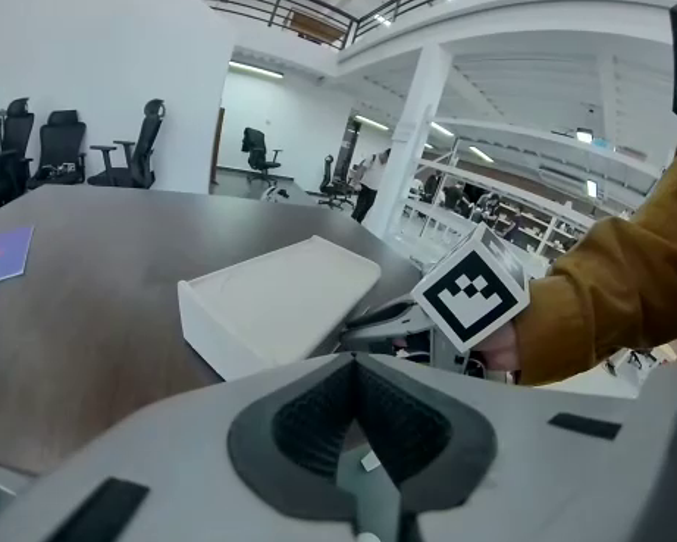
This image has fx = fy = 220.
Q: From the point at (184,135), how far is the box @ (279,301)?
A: ~2779 millimetres
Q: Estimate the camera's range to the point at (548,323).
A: Somewhere near 134 millimetres.
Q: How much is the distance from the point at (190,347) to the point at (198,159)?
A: About 2720 millimetres, straight-line.
